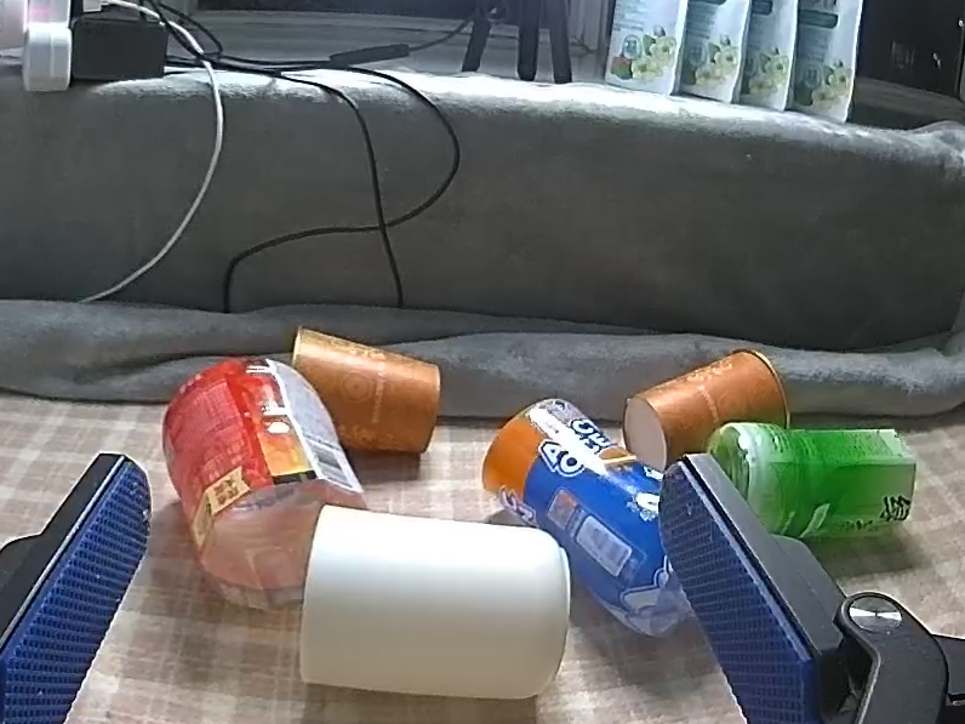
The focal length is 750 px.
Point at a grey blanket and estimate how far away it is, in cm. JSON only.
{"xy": [39, 349], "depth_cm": 44.8}
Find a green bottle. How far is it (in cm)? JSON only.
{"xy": [806, 480], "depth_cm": 33.2}
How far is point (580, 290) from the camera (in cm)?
50.4
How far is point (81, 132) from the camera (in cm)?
46.2
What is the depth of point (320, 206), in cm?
48.1
